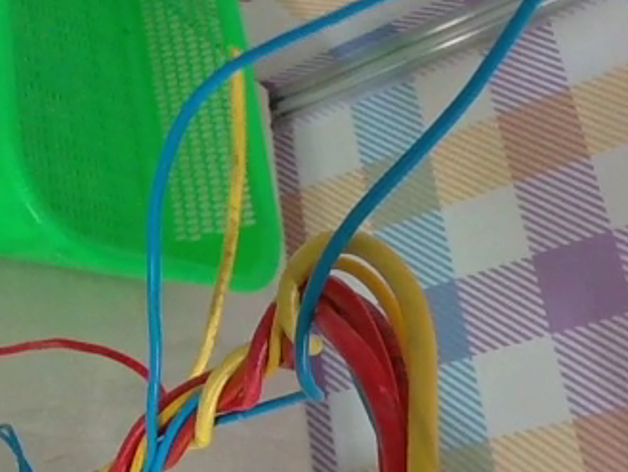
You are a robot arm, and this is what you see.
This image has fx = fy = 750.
Of point <6, 427> and point <354, 407>, which lies nearer to the camera? Tell me briefly.
Point <6, 427> and point <354, 407> differ in depth, and the closer of them is point <6, 427>.

So which is further, point <23, 430> or point <29, 195>? Tell me briefly.
Of point <23, 430> and point <29, 195>, the one sitting further away is point <23, 430>.

What's the range from the camera to point <237, 457>, in cm? No need to be exact. Tell me briefly.
In this image, the depth of point <237, 457> is roughly 65 cm.

